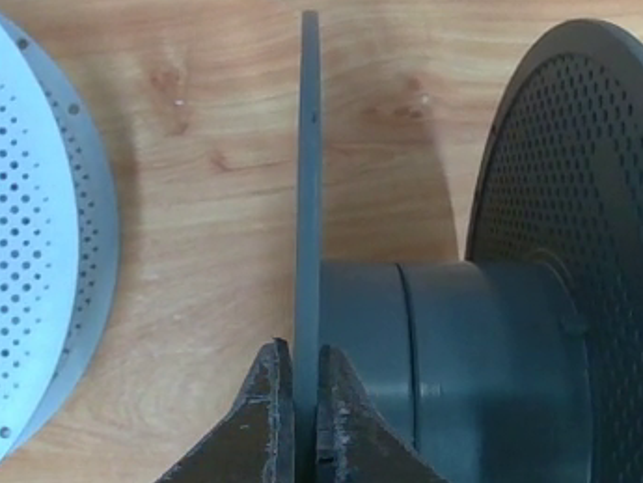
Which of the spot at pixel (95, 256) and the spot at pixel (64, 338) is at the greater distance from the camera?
spot at pixel (95, 256)
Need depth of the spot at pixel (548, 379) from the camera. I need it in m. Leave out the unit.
0.164
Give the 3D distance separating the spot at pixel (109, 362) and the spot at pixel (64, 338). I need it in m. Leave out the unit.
0.069
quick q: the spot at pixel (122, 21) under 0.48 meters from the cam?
Yes
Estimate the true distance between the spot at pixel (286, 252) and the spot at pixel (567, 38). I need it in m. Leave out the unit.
0.148
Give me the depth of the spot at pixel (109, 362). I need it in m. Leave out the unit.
0.302
